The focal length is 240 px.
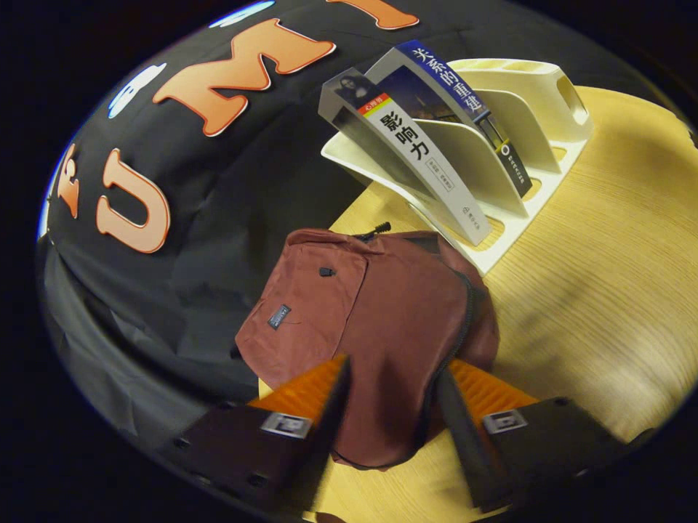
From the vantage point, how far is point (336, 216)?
2.039 ft

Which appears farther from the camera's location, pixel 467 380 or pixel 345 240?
pixel 345 240

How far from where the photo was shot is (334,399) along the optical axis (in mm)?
91

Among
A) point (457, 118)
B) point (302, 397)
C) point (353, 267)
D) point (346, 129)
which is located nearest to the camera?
point (302, 397)

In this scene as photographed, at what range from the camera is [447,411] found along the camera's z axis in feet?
0.266

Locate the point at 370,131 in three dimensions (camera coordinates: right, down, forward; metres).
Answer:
(0.014, -0.130, 0.174)

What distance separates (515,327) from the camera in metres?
0.148

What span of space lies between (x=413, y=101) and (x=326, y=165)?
1.165 ft

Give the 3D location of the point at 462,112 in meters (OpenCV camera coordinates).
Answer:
(0.097, -0.159, 0.152)

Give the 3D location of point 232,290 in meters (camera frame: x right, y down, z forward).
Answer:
(-0.357, 0.098, 0.638)

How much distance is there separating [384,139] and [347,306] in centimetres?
21.8

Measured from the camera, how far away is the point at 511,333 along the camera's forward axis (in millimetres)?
148

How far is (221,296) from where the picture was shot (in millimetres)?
632

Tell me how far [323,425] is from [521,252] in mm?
224

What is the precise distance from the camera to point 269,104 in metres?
0.368

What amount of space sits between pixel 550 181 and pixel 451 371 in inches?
10.08

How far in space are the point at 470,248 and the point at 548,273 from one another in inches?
3.95

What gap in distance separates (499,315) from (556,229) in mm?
113

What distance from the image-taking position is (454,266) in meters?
0.172

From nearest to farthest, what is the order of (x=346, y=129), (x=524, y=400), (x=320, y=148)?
(x=524, y=400) < (x=346, y=129) < (x=320, y=148)

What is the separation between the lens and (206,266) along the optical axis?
0.560 metres

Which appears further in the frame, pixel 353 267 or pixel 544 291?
pixel 353 267

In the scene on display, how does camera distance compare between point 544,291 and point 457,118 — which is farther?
point 457,118
